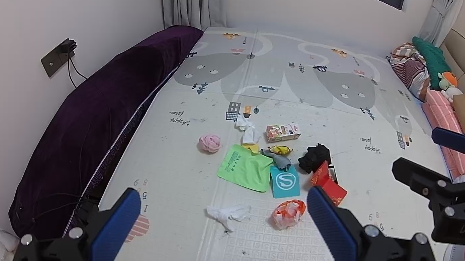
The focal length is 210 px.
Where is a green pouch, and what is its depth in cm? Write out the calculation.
Pixel: (244, 167)
Endpoints: (224, 158), (269, 178)
Span in pixels = sqrt((269 - 224)^2 + (178 - 158)^2) = 49 px
Actual span: about 16.4 cm
Depth = focal length * actual span / span in pixels = 210 * 16.4 / 49 = 70.3 cm
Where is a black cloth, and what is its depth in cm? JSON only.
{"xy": [314, 157], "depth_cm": 62.1}
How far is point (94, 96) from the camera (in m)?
0.690
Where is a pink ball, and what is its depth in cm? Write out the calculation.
Pixel: (210, 143)
Endpoints: (197, 143), (220, 143)
Span in pixels = 220 - 197 = 23 px
Actual span: about 7.7 cm
Depth = focal length * actual span / span in pixels = 210 * 7.7 / 23 = 70.3 cm
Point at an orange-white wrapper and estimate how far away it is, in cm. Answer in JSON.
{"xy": [287, 213], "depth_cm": 52.5}
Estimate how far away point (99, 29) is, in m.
0.796
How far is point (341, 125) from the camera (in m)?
0.771
